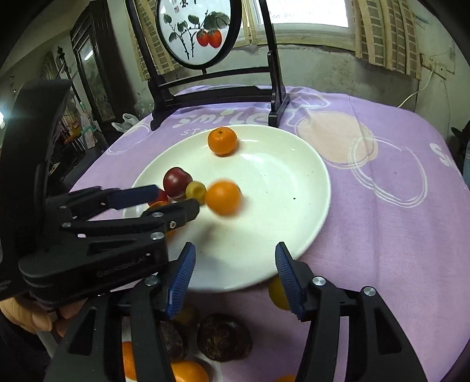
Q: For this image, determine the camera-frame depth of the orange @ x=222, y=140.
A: about 25.7 cm
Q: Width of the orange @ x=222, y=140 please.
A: about 4.5 cm
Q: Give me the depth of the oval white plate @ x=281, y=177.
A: about 22.5 cm
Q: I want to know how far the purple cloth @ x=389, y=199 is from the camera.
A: about 16.6 cm
